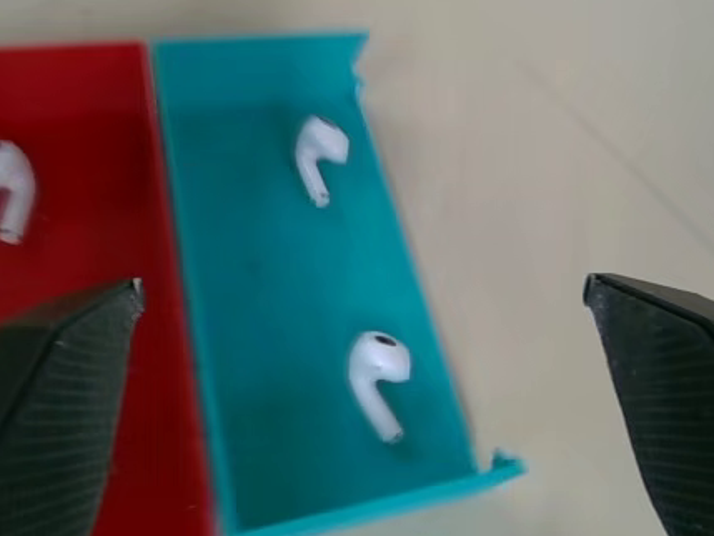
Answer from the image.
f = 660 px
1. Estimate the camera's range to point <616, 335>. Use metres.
0.097
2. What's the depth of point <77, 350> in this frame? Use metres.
0.075
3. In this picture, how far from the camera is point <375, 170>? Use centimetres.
25.1
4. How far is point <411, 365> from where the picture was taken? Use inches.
8.5
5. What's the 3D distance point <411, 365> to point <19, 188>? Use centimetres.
13.7
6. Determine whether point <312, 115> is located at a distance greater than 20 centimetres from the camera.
Yes.
